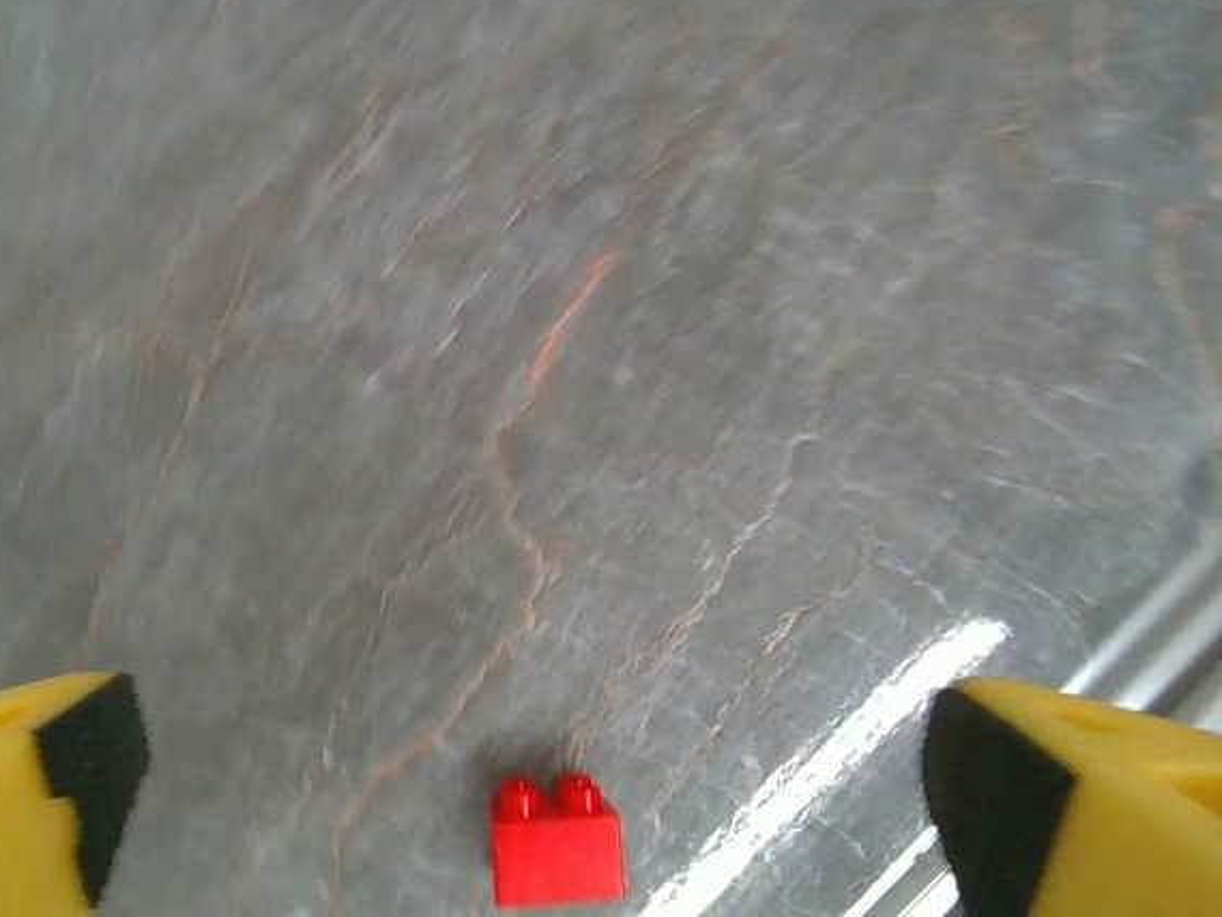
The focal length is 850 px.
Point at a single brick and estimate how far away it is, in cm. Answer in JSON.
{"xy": [555, 842], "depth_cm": 20.5}
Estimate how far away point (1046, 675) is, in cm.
25.4
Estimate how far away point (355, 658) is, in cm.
24.0
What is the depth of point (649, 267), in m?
0.278
